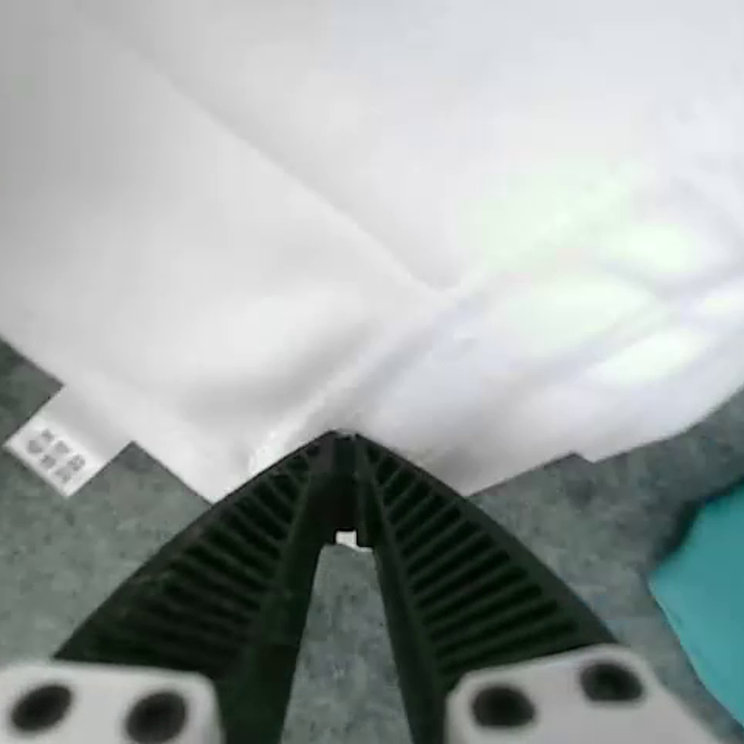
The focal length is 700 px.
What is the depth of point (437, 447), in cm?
14.2
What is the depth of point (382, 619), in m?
0.176
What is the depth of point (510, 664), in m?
0.081
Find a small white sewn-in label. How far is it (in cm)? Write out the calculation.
Location: (53, 450)
Endpoints: (37, 412), (96, 471)
Span in the image = sqrt((96 - 37)**2 + (471 - 412)**2) = 83 px
True span ~ 1.8 cm
Distance = focal length * true span / span in the image = 700 * 1.8 / 83 = 15.2 cm
